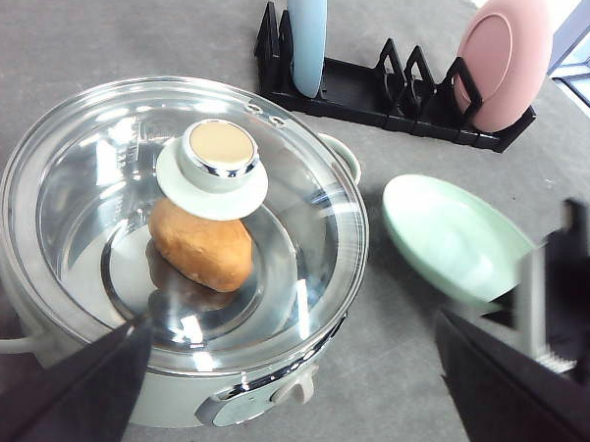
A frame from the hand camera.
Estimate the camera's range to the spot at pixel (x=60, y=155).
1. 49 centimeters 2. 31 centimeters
2

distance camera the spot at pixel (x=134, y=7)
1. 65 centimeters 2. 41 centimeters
1

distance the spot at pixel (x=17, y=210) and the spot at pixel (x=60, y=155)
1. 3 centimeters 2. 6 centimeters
2

